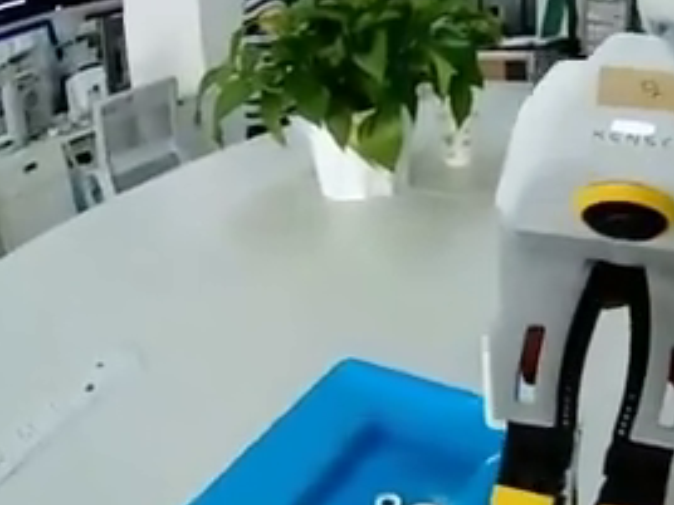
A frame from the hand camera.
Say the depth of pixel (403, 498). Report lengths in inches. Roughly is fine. Roughly 11 inches.
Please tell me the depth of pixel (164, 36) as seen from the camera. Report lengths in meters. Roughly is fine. Approximately 3.11 meters.
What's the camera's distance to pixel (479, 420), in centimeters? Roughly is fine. About 27 centimeters.
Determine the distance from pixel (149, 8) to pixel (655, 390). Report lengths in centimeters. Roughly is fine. Estimated: 370 centimeters.
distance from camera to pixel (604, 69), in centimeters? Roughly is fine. It's 12 centimeters away.
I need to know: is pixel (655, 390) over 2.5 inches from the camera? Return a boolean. true
